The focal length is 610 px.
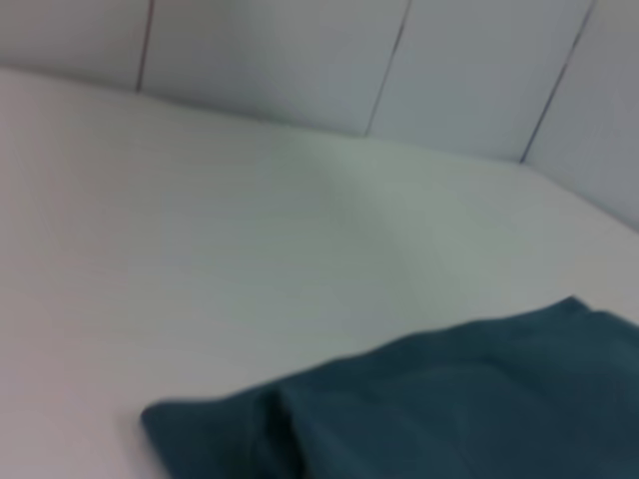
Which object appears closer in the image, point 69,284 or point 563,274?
point 69,284

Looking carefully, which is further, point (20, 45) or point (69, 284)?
point (20, 45)

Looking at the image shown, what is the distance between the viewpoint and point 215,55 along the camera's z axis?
0.932 metres

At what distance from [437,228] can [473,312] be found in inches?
8.11

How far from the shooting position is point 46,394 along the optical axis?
1.102ft

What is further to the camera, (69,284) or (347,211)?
(347,211)

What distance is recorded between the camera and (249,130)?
0.916 m

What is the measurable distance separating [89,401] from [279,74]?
72.9cm

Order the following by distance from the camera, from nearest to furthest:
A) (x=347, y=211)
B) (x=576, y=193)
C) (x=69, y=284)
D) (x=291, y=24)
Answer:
1. (x=69, y=284)
2. (x=347, y=211)
3. (x=291, y=24)
4. (x=576, y=193)

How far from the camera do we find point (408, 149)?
3.571 feet

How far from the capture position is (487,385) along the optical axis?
46.0 cm

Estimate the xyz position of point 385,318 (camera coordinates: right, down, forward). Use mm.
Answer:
(63, 65, 523)

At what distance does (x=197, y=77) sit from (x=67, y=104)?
0.223 m

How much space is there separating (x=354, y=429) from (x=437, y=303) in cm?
23.8

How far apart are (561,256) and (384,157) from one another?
0.325m

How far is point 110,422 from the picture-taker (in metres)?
0.331

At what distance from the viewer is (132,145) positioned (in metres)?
0.720

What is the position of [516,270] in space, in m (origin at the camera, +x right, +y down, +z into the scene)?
(0.240, 0.032, 0.719)

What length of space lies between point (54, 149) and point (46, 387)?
0.371 metres

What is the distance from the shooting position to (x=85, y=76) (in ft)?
2.910

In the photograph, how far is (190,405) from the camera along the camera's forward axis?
1.149 ft

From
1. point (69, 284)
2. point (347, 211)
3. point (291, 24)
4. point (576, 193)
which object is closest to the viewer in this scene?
point (69, 284)

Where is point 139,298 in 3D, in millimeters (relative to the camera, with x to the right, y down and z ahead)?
(-126, 40, 442)
